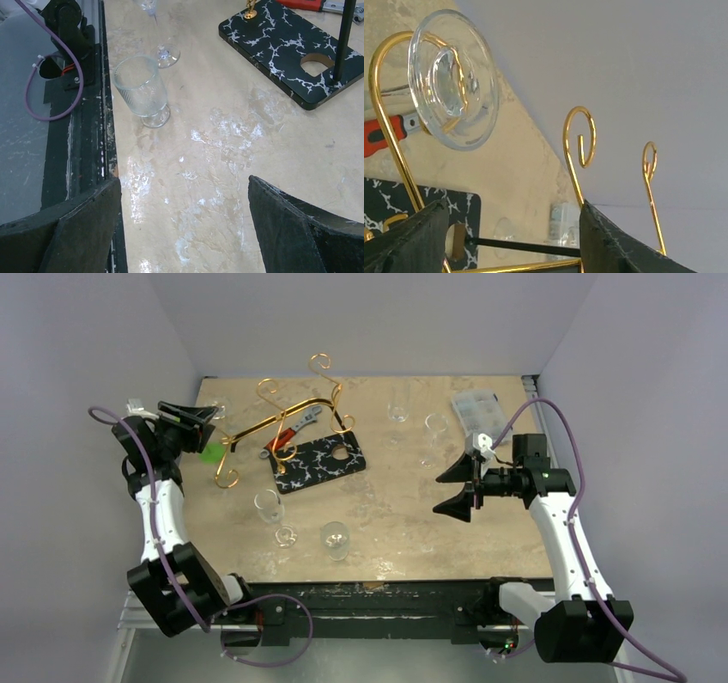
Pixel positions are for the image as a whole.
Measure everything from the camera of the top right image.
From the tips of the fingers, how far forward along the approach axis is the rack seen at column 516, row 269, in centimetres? About 0.9cm along the axis.
